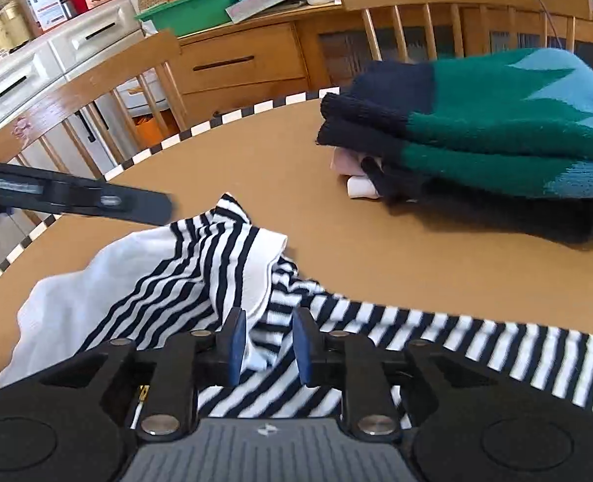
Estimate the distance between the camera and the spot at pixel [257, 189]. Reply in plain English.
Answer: The picture puts the spot at pixel [257, 189] at a depth of 33.9 cm.
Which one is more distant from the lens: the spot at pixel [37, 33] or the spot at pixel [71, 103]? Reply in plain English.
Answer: In this photo, of the spot at pixel [37, 33] and the spot at pixel [71, 103], the more distant one is the spot at pixel [37, 33].
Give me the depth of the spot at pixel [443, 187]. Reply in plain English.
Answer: Along the camera's viewing axis, the spot at pixel [443, 187] is 23.9 cm out.
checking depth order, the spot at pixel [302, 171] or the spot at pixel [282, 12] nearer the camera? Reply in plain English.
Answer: Depth-wise, of the spot at pixel [302, 171] and the spot at pixel [282, 12], the nearer is the spot at pixel [302, 171].
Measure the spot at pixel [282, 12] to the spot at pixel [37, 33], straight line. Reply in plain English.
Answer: Between the spot at pixel [282, 12] and the spot at pixel [37, 33], the distance is 90.2 cm.
